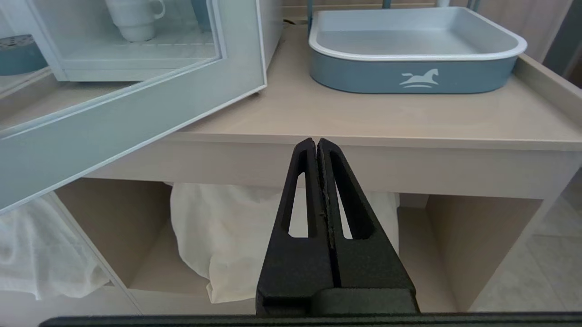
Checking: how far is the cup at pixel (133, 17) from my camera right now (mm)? ~526 millimetres
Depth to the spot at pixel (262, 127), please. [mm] ~404 millimetres
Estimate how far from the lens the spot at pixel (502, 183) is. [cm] ~41.8 centimetres
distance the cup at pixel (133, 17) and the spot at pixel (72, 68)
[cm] ~13.8 centimetres
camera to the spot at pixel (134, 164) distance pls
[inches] ~18.0 inches
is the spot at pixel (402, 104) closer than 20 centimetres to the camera No
